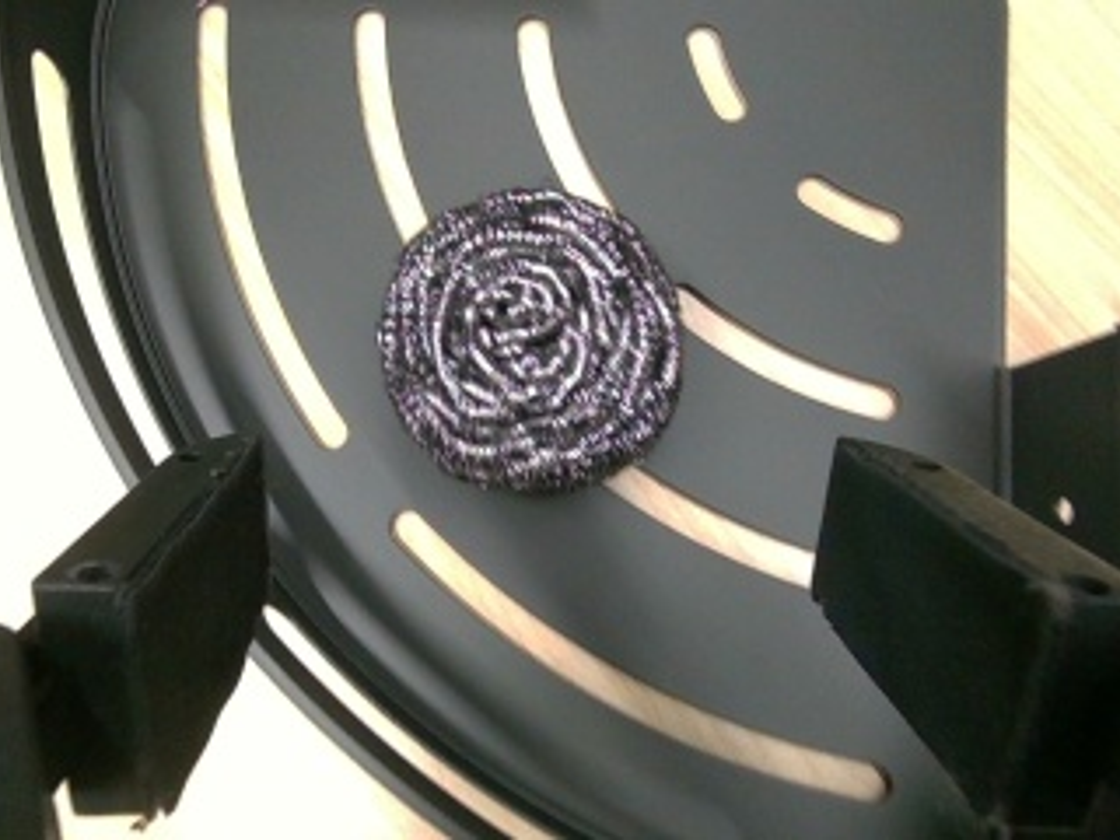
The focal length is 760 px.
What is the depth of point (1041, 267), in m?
0.170
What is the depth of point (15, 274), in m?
0.188
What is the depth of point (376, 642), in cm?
16.8
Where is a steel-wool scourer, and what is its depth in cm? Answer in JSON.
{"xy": [533, 337], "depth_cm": 13.6}
